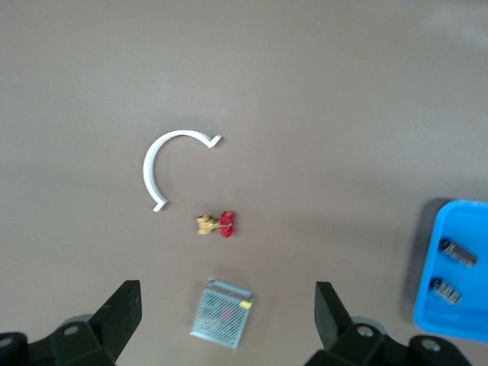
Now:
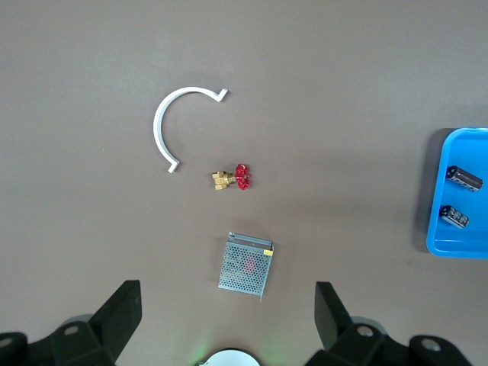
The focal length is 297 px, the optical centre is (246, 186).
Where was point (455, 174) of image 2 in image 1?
[449, 247]
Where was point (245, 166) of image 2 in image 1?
[232, 214]
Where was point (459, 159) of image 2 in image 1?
[454, 232]
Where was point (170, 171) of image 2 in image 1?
[155, 210]
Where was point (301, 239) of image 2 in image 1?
[282, 294]
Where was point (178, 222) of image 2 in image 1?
[158, 260]
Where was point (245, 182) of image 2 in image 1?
[230, 230]
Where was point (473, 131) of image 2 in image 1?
[471, 204]
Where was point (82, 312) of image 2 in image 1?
hidden
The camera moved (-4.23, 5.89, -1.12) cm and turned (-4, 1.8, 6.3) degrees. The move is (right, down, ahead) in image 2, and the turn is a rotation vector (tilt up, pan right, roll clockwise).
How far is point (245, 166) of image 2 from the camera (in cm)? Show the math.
Same point in image 1: (232, 214)
Lens distortion: small
Without the rotation = (232, 214) rotated by (4, -1.8, -6.3) degrees = (225, 195)
Parallax in y = 195 - 166 = 29 px
Pixels from centre = 195 - 186 = 9 px
Depth = (focal length × move down - pixels from centre × move ahead) / parallax = (297 × 5.89 - 9 × (-1.12)) / 29 = (1749.33 - (-10.08)) / 29 = 1759.41 / 29 = 60.7 cm
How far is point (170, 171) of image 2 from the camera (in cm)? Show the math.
Same point in image 1: (155, 210)
Lens distortion: small
Without the rotation = (155, 210) rotated by (4, -1.8, -6.3) degrees = (147, 200)
Parallax in y = 200 - 171 = 29 px
Pixels from centre = 200 - 186 = 14 px
Depth = (focal length × move down - pixels from centre × move ahead) / parallax = (297 × 5.89 - 14 × (-1.12)) / 29 = (1749.33 - (-15.68)) / 29 = 1765.01 / 29 = 60.9 cm
